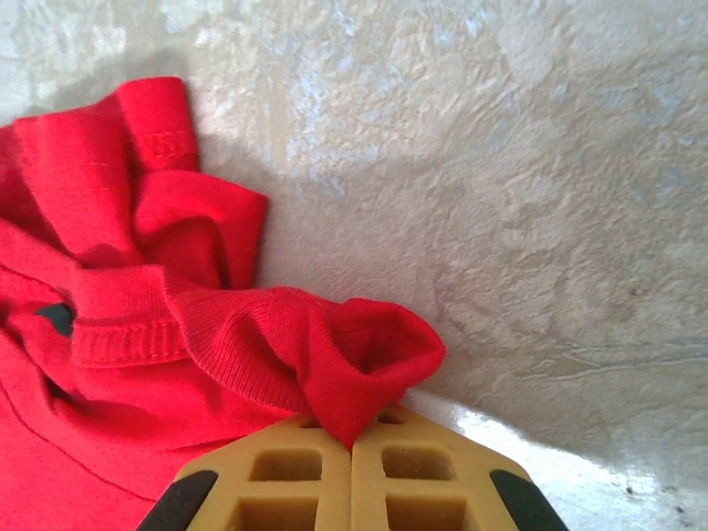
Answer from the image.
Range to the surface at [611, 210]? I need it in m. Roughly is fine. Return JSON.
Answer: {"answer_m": 0.07}
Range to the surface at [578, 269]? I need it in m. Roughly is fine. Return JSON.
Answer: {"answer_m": 0.08}
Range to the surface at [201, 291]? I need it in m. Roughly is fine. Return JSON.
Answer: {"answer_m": 0.10}
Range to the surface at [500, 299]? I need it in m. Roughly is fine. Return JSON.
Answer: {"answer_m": 0.09}
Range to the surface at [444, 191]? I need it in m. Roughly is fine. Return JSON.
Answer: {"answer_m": 0.09}
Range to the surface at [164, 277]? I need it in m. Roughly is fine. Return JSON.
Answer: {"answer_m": 0.10}
